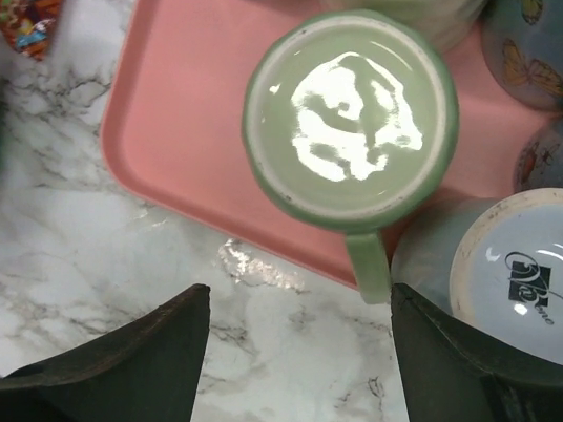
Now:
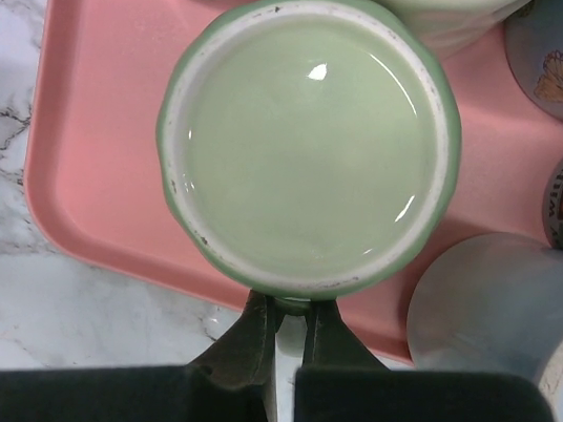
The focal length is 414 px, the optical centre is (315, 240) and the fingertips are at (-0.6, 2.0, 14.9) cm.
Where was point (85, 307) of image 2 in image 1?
[131, 238]
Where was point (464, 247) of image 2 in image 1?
[445, 205]
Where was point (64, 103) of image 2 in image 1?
[137, 74]
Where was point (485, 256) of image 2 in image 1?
[456, 204]
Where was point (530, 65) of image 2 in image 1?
[496, 55]
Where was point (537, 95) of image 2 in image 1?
[504, 81]
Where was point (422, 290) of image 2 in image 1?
[405, 238]
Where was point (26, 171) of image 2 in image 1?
[102, 125]
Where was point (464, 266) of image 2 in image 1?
[439, 213]
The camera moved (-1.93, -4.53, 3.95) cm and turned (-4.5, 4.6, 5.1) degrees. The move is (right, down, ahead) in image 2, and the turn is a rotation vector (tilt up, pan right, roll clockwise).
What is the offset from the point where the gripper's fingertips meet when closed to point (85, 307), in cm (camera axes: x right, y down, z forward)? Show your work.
Same point in image 1: (131, 238)
Lens distortion: small
Without the rotation = (131, 238) rotated by (4.5, -4.6, -5.1) degrees = (88, 223)
Parallax in y = 223 - 307 = -84 px
Pixels from centre = 223 - 240 = -17 px
Depth = (focal length * move down - pixels from centre * move ahead) / parallax = (414 * (-4.53) - (-17) * 3.95) / (-84) = (-1875.42 - (-67.15)) / (-84) = -1808.27 / (-84) = 21.5 cm
Right of the camera ~ -12.1 cm
Down from the camera ~ 3.5 cm
Offset = (right, down, depth) - fingertips = (-12.1, 3.5, 21.5) - (-0.6, 2.0, 14.9) = (-11.5, 1.5, 6.6) cm
Between the fingers? no
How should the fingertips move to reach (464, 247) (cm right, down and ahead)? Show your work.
Same point in image 1: (445, 205)
Lens distortion: small
Without the rotation = (445, 205) rotated by (4.5, -4.6, -5.1) degrees = (406, 163)
Parallax in y = 163 - 247 = -84 px
Pixels from centre = 163 - 240 = -77 px
Depth = (focal length * move down - pixels from centre * move ahead) / parallax = (414 * (-4.53) - (-77) * 3.95) / (-84) = (-1875.42 - (-304.15)) / (-84) = -1571.27 / (-84) = 18.7 cm
Right of the camera = (x - centre x) * depth / focal length = (464 - 315) * 18.7 / 414 = 6.7 cm
Down from the camera = (y - centre y) * depth / focal length = (247 - 240) * 18.7 / 414 = 0.3 cm
Offset = (right, down, depth) - fingertips = (6.7, 0.3, 18.7) - (-0.6, 2.0, 14.9) = (7.3, -1.7, 3.8) cm
Between the fingers? no
